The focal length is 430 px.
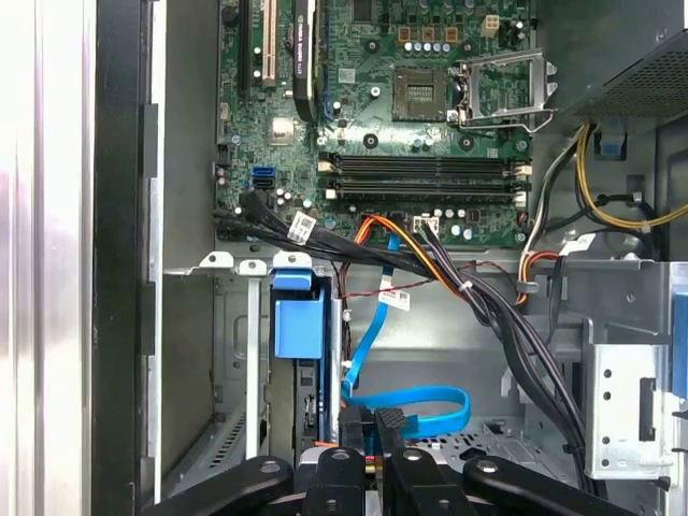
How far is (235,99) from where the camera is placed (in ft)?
1.089

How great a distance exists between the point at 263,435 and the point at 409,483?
0.391 ft

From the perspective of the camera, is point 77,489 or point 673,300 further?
point 77,489

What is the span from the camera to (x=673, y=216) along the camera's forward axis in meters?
0.278

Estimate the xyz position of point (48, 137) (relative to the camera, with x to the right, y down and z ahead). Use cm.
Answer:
(-24.6, -10.7, 35.3)

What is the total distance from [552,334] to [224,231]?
0.239 meters

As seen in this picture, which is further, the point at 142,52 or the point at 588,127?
the point at 588,127

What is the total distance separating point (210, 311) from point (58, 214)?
155 millimetres

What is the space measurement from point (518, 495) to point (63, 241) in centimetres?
38.0

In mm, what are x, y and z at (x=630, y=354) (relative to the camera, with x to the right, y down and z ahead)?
(129, 40, 188)

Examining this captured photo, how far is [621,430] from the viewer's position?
0.189m

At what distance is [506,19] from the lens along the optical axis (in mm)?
331

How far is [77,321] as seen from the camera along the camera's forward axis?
352mm

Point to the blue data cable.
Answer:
[439, 426]

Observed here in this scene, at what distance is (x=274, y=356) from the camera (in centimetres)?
19.7

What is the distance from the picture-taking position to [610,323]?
0.231 m

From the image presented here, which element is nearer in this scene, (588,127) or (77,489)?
(588,127)

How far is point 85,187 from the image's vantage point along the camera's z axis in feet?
1.157
